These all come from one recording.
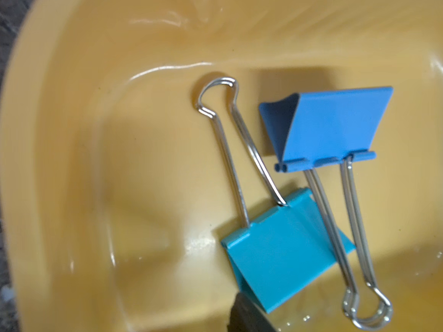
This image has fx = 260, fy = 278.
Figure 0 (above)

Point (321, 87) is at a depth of 15 centimeters.
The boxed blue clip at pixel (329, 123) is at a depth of 13 centimeters.
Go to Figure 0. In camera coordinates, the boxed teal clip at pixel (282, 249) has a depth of 13 centimeters.
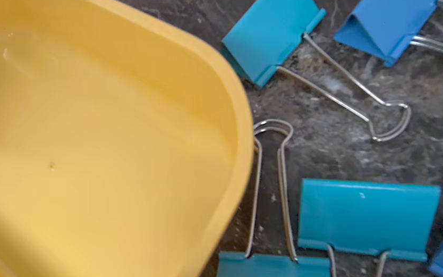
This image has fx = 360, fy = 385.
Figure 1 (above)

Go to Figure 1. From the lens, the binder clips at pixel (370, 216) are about 17 centimeters away.
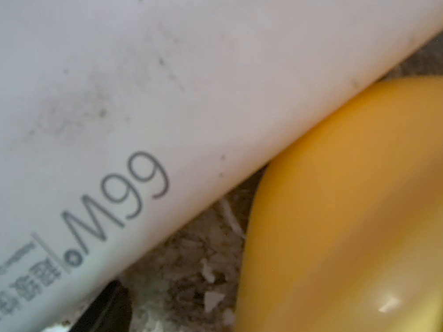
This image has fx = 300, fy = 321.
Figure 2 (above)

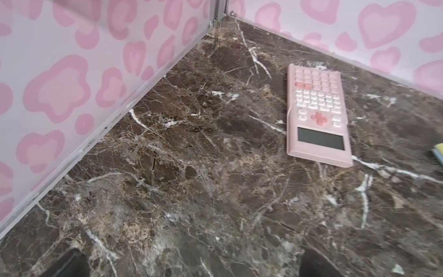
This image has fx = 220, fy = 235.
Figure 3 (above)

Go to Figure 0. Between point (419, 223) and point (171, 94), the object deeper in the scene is point (419, 223).
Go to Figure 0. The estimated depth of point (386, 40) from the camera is 16 centimeters.
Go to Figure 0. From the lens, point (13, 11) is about 8 centimeters away.
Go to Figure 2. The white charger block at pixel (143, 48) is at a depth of 5 centimeters.
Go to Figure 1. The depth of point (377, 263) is 18 centimeters.
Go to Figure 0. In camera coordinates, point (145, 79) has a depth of 10 centimeters.
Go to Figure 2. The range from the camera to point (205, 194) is 6 centimeters.
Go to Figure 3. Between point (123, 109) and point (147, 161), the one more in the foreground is point (147, 161).
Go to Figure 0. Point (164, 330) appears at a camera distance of 12 centimeters.
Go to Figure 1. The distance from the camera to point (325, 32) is 22 centimeters.
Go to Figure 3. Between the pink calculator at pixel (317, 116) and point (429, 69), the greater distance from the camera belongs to point (429, 69).
